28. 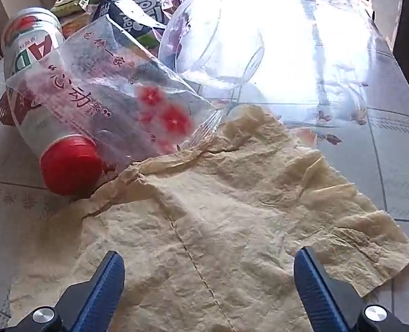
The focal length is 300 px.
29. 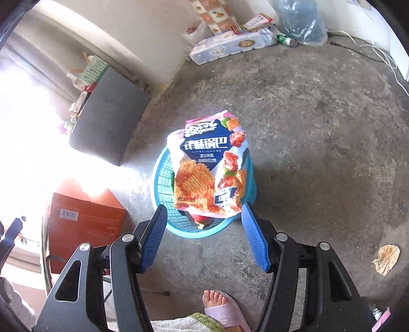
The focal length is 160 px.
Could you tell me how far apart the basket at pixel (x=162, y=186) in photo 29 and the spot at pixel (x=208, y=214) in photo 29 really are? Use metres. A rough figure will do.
about 0.19 meters

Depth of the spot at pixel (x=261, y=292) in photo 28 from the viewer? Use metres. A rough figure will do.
about 0.13 meters

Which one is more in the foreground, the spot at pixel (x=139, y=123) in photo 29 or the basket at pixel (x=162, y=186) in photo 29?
the basket at pixel (x=162, y=186) in photo 29

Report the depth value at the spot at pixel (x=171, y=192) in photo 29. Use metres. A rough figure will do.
about 0.41 meters

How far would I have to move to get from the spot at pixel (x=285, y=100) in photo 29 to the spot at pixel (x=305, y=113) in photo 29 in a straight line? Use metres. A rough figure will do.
about 0.10 meters

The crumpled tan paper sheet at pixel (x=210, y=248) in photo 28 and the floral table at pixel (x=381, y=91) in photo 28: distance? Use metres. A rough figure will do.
about 0.21 meters

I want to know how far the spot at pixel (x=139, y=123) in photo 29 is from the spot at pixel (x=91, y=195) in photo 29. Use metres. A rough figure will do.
about 0.58 meters

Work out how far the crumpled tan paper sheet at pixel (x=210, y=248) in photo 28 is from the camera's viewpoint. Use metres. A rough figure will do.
about 0.15 meters

